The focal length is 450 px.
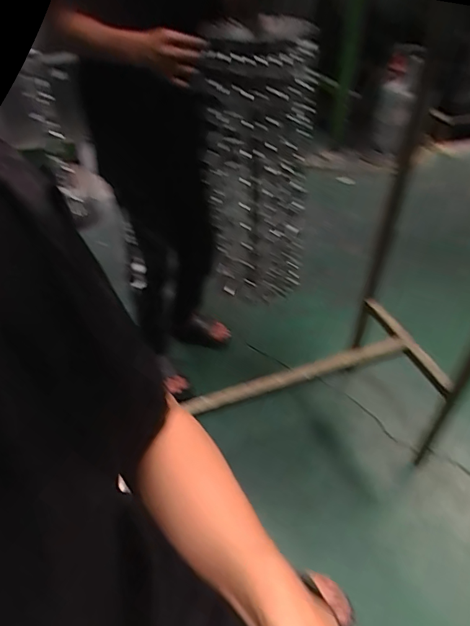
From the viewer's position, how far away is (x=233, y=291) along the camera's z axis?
1151 millimetres

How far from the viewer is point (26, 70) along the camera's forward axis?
0.570 m

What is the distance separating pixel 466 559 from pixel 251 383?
0.733 metres

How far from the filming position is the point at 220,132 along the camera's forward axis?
87.2 cm

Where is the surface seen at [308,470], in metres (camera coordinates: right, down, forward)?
(0.196, 0.420, 1.195)

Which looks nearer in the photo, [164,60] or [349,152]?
[164,60]

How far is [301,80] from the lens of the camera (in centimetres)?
79.6

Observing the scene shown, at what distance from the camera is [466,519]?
1.205 meters

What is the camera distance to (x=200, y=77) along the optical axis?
804 millimetres

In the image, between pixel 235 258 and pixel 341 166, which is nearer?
pixel 235 258

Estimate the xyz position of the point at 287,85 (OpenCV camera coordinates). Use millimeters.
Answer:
(93, -404, 793)

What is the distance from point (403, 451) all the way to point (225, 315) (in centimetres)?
70.6

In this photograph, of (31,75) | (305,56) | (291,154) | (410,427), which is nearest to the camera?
(31,75)

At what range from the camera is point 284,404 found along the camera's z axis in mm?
1288

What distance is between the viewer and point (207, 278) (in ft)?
4.419

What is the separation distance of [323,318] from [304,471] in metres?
0.705

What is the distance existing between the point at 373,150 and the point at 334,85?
42.0 centimetres

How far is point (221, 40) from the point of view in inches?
30.94

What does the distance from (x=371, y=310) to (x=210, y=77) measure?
2.430 ft

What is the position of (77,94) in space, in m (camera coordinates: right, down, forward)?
(-0.355, -0.491, 1.006)

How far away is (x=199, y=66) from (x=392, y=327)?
2.613 feet

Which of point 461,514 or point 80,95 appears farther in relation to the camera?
point 461,514

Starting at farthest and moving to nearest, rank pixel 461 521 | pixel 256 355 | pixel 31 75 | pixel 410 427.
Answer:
pixel 256 355 > pixel 410 427 > pixel 461 521 > pixel 31 75
